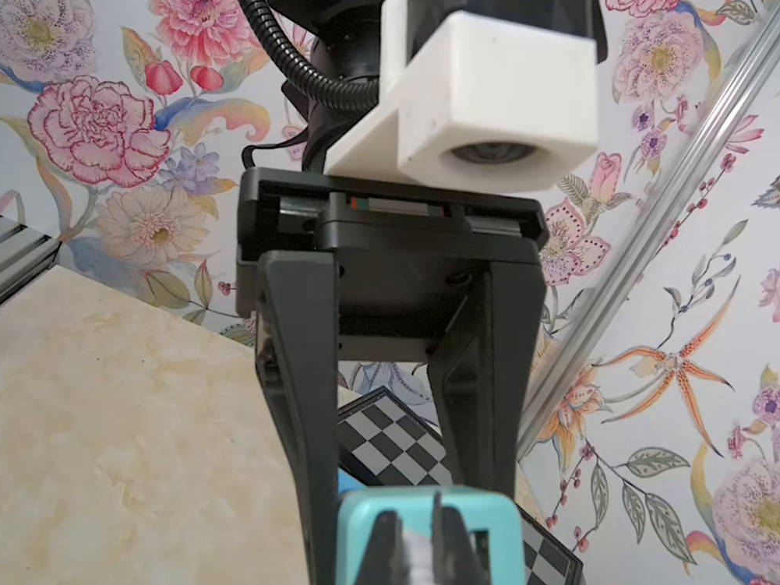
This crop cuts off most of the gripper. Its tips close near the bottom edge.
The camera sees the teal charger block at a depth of 0.12 m.
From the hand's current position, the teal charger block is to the right.
